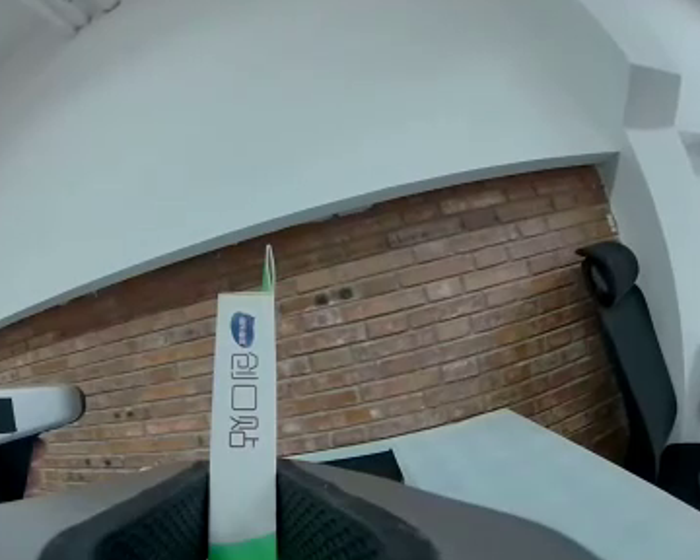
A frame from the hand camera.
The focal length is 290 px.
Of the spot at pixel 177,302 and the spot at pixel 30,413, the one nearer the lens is the spot at pixel 30,413.
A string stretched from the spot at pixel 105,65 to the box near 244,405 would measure 140 centimeters.
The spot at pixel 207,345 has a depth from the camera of 79 centimeters.
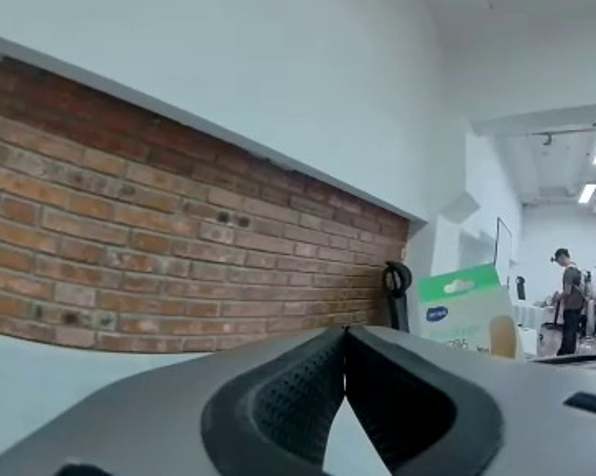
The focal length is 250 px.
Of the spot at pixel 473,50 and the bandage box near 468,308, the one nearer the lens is the bandage box near 468,308.
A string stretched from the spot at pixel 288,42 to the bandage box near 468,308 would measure 88 centimeters.
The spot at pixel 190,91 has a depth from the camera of 54 centimeters.
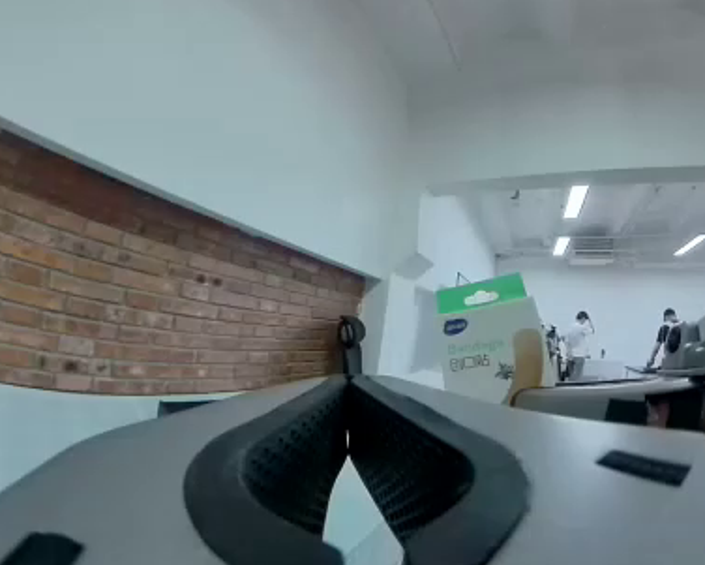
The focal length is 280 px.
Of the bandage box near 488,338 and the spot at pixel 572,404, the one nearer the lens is the spot at pixel 572,404.
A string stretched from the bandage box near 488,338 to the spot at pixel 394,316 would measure 171 centimeters.
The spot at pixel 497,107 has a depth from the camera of 163 centimeters.
